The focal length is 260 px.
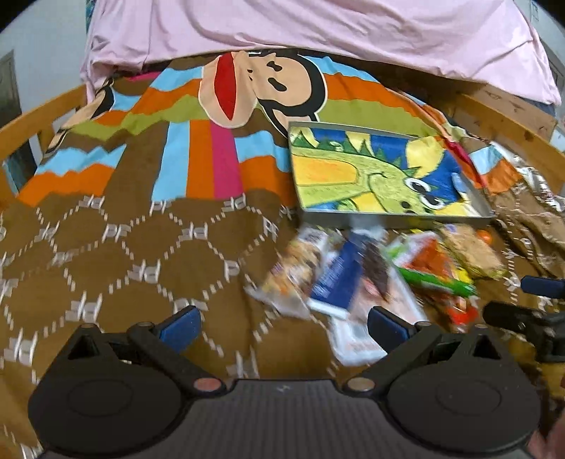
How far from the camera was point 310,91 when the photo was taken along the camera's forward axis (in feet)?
1.687

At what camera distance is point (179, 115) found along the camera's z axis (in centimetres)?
42.4

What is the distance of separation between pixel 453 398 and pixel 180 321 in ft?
0.358

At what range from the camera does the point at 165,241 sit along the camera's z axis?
0.884ft

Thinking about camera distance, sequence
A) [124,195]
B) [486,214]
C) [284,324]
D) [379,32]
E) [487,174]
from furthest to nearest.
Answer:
[379,32]
[487,174]
[486,214]
[124,195]
[284,324]

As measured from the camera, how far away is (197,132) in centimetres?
41.5

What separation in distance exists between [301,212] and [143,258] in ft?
0.644

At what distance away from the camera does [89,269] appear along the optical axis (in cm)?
20.2

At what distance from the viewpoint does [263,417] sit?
0.048 meters

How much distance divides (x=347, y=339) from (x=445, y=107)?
847 millimetres

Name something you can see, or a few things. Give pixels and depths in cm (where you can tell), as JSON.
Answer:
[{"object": "brown patterned bedspread", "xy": [105, 261], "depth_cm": 22.0}, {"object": "wooden bed rail", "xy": [31, 123]}, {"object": "shallow grey tray", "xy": [395, 215], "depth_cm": 33.5}]

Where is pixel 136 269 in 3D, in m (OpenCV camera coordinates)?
(-0.149, 0.024, 0.233)

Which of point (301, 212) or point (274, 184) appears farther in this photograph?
point (274, 184)

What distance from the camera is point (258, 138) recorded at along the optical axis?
0.408m

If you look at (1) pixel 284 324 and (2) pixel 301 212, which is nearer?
(1) pixel 284 324

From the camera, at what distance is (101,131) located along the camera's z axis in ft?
1.250

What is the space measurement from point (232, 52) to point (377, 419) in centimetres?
71.9

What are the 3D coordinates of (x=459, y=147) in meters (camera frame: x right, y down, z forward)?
(0.420, -0.235, 0.496)
